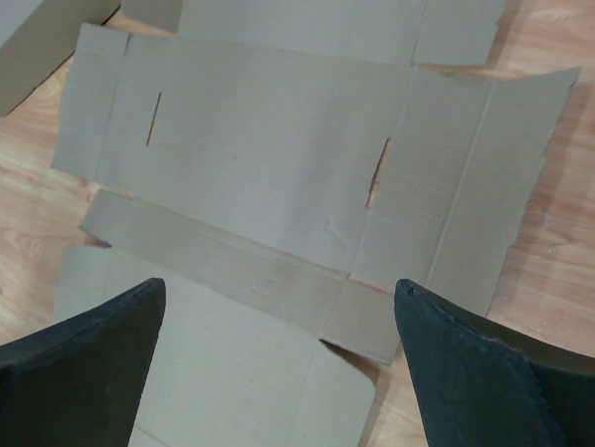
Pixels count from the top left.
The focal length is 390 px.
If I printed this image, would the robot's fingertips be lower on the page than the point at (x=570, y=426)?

no

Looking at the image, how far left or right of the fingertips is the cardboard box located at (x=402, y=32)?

4.2 inches to the right

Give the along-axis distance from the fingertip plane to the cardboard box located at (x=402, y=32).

10.1 inches

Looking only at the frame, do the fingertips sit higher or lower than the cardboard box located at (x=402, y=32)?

lower

